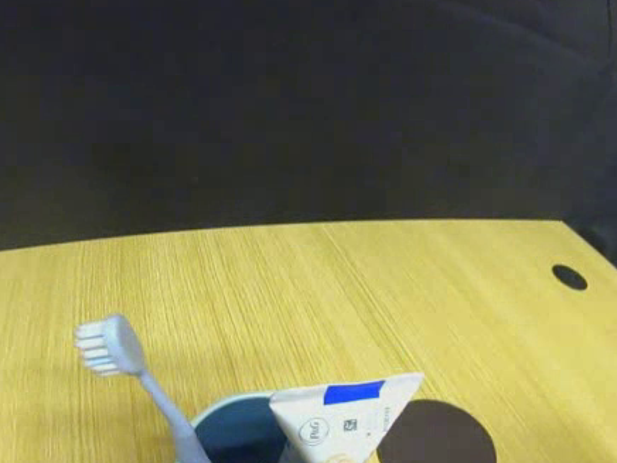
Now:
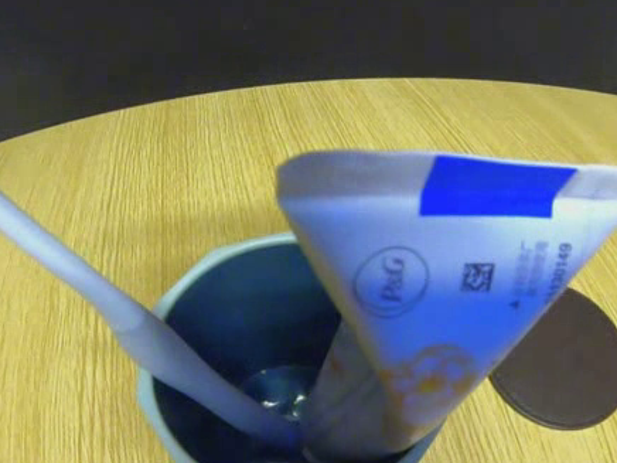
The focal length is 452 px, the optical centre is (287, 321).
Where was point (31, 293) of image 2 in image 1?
[14, 406]
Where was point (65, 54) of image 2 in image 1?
[50, 186]
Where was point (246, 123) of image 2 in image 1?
[190, 267]
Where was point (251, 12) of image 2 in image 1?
[208, 167]
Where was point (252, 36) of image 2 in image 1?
[206, 188]
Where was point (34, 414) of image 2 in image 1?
out of view
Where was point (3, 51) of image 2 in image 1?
out of view
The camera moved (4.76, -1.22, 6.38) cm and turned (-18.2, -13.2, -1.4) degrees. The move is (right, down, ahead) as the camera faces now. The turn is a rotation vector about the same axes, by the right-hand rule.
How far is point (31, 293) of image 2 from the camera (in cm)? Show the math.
Same point in image 1: (14, 406)
Lens distortion: too large to triangulate
Depth ≈ 29.9 cm
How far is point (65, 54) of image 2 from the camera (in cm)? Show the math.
Same point in image 1: (50, 186)
Lens distortion: too large to triangulate
Depth ≈ 27.8 cm
